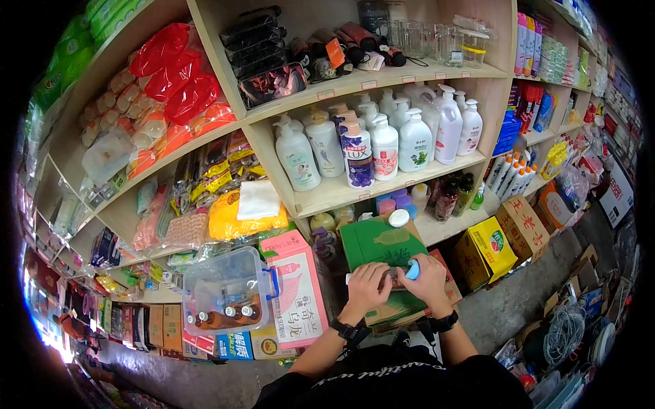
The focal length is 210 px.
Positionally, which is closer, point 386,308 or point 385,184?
point 386,308

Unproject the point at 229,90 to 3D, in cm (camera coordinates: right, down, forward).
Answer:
(-21.0, -22.1, 35.9)

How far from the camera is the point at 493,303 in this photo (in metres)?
1.150

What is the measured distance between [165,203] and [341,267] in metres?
0.824

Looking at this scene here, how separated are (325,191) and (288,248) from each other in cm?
23.7

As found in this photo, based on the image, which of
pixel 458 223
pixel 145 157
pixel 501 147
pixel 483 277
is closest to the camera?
pixel 145 157

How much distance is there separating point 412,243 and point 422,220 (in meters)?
0.467

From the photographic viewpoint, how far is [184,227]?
0.698m

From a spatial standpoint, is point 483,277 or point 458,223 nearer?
point 483,277

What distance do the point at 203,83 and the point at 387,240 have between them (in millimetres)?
618

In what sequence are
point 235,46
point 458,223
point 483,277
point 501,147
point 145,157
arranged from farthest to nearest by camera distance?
point 458,223, point 483,277, point 501,147, point 145,157, point 235,46

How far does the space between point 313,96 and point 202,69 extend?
0.838 ft

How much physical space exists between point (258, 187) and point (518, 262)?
1258 millimetres

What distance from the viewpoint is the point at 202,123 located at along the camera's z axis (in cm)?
41.6

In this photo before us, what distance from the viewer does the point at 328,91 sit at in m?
0.406

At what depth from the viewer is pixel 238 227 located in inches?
25.20

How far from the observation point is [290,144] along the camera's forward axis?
2.006 feet

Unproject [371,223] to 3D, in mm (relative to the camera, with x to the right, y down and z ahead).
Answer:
(121, 79, 615)

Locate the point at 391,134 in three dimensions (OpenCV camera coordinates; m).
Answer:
(0.180, -0.187, 0.591)

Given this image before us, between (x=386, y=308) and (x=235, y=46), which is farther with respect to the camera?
(x=386, y=308)

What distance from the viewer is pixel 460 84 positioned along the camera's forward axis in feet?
2.243

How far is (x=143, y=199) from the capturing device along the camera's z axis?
0.687 meters

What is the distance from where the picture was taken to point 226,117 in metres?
0.405
